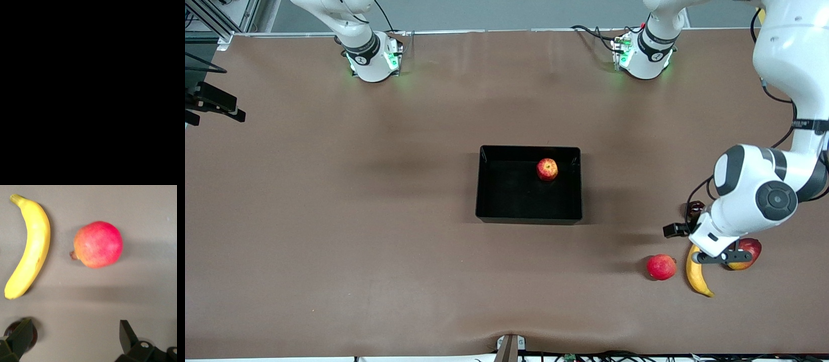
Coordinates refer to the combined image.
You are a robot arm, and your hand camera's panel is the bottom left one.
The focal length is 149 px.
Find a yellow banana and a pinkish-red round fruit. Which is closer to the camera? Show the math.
Yellow banana: at (30, 247), depth ≈ 24.7 cm
Pinkish-red round fruit: at (97, 244), depth ≈ 20.8 cm
Compare the depths: 20.8 < 24.7
Closer: pinkish-red round fruit
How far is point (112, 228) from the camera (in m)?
0.215
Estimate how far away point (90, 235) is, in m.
0.209
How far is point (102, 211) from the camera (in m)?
0.268
